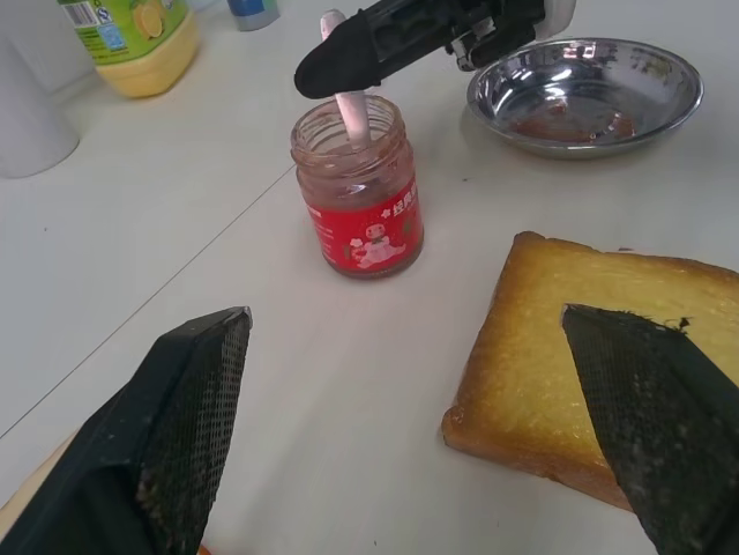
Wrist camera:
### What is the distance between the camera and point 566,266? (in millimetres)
199 millimetres

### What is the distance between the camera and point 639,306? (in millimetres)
180 millimetres

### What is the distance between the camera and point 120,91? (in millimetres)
475 millimetres

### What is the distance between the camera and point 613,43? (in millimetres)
318 millimetres

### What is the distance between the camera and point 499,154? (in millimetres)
305 millimetres

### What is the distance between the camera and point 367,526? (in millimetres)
170 millimetres

